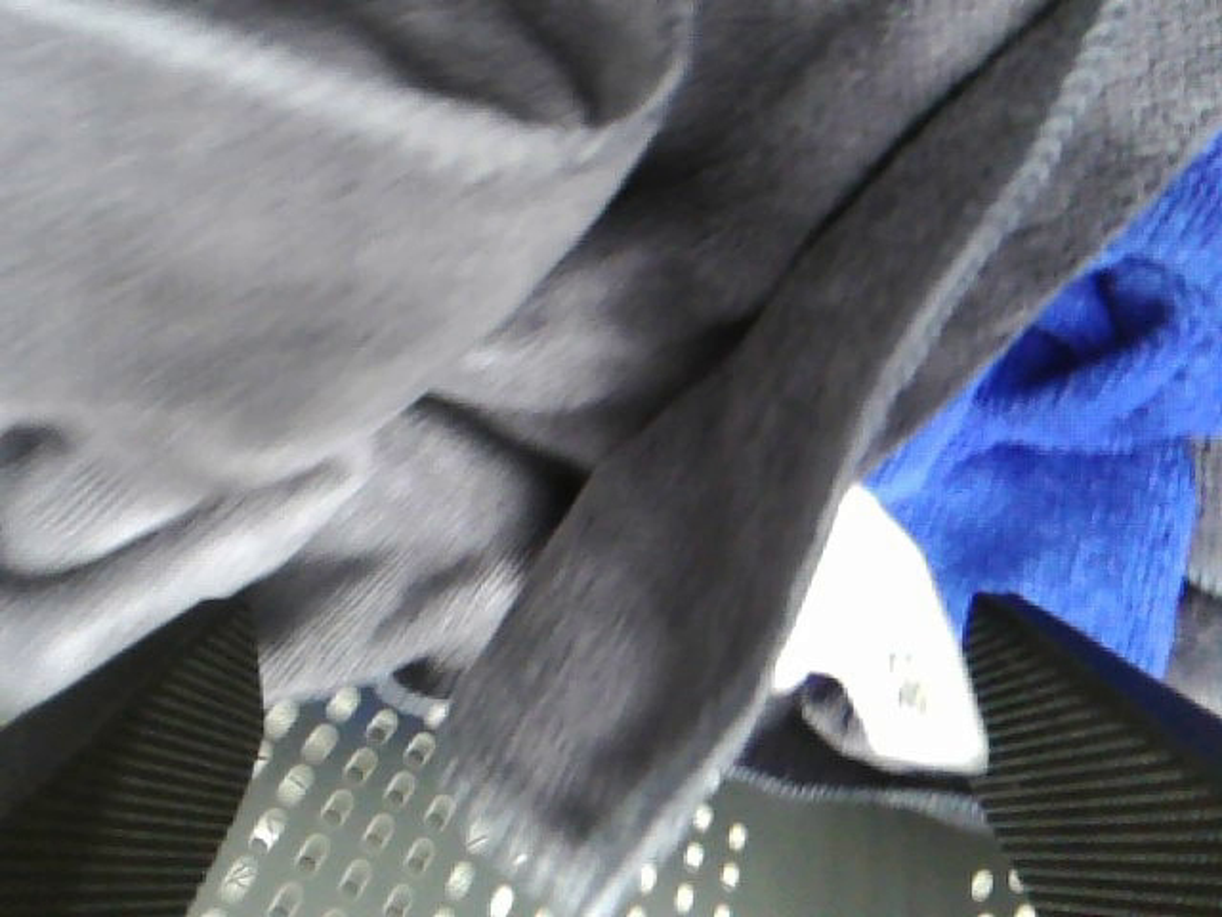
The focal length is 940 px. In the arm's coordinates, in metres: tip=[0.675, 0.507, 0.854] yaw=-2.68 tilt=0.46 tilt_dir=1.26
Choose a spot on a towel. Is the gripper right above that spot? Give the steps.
Towel: pixel (631, 480)
Where the gripper would land: (613, 647)
Error right in the picture ~ -0.008 m
Error up in the picture ~ 0.003 m
Picture right, in the arm's axes = (cos(yaw), sin(yaw)) = (cos(-2.68), sin(-2.68)) = (-0.895, -0.445)
Picture up, in the arm's axes = (-sin(yaw), cos(yaw)) = (0.445, -0.895)
Move = error right * picture right + error up * picture up = -0.008 * (-0.895, -0.445) + 0.003 * (0.445, -0.895) = (0.008, 0.001) m
Target = tip + move = (0.675, 0.507) + (0.008, 0.001) = (0.683, 0.508) m
Length of the move = sqrt(0.008**2 + 0.001**2) = 0.008 m
Lined up (within 0.02 m)? 0.008 < 0.02, so yes
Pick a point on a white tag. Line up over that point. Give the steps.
White tag: pixel (869, 633)
Where the gripper would land: (613, 647)
Error right in the picture ~ 0.030 m
Error up in the picture ~ 0.011 m
Picture right, in the arm's axes = (cos(yaw), sin(yaw)) = (cos(-2.68), sin(-2.68)) = (-0.895, -0.445)
Picture up, in the arm's axes = (-sin(yaw), cos(yaw)) = (0.445, -0.895)
Move = error right * picture right + error up * picture up = 0.030 * (-0.895, -0.445) + 0.011 * (0.445, -0.895) = (-0.022, -0.023) m
Target = tip + move = (0.675, 0.507) + (-0.022, -0.023) = (0.653, 0.484) m
Length of the move = sqrt((-0.022)**2 + (-0.023)**2) = 0.032 m
Already lined up (within 0.02 m)? 0.032 >= 0.02, so no
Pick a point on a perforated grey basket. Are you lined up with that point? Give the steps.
Perforated grey basket: pixel (365, 841)
Where the gripper would land: (613, 647)
Error right in the picture ~ -0.053 m
Error up in the picture ~ -0.096 m
Picture right, in the arm's axes = (cos(yaw), sin(yaw)) = (cos(-2.68), sin(-2.68)) = (-0.895, -0.445)
Picture up, in the arm's axes = (-sin(yaw), cos(yaw)) = (0.445, -0.895)
Move = error right * picture right + error up * picture up = -0.053 * (-0.895, -0.445) + (-0.096) * (0.445, -0.895) = (0.005, 0.110) m
Target = tip + move = (0.675, 0.507) + (0.005, 0.110) = (0.680, 0.617) m
Length of the move = sqrt(0.005**2 + 0.110**2) = 0.110 m
Lined up (within 0.02 m)? 0.110 >= 0.02, so no
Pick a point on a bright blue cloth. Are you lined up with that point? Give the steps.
Bright blue cloth: pixel (1070, 461)
Where the gripper would land: (613, 647)
Error right in the picture ~ 0.055 m
Error up in the picture ~ 0.004 m
Picture right, in the arm's axes = (cos(yaw), sin(yaw)) = (cos(-2.68), sin(-2.68)) = (-0.895, -0.445)
Picture up, in the arm's axes = (-sin(yaw), cos(yaw)) = (0.445, -0.895)
Move = error right * picture right + error up * picture up = 0.055 * (-0.895, -0.445) + 0.004 * (0.445, -0.895) = (-0.047, -0.028) m
Target = tip + move = (0.675, 0.507) + (-0.047, -0.028) = (0.628, 0.479) m
Length of the move = sqrt((-0.047)**2 + (-0.028)**2) = 0.055 m
Lined up (within 0.02 m)? 0.055 >= 0.02, so no
